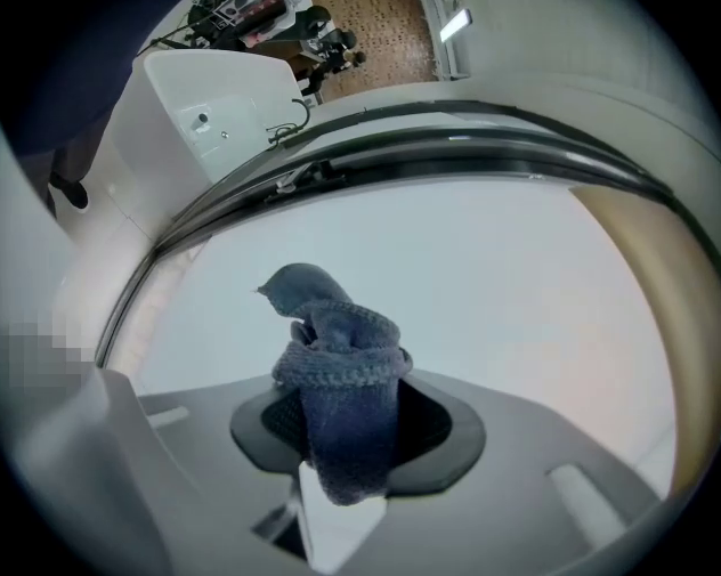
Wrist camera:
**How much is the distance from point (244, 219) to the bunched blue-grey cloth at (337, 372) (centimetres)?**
Roughly 43.9 centimetres in a straight line.

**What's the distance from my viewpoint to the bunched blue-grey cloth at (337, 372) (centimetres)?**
7.4 centimetres from the camera.

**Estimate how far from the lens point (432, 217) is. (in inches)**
Point (432, 217) sits about 7.8 inches away.

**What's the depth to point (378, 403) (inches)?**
I'd say 3.1 inches.

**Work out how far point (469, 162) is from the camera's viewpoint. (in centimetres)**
23.7 centimetres from the camera.

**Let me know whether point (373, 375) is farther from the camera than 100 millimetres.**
no

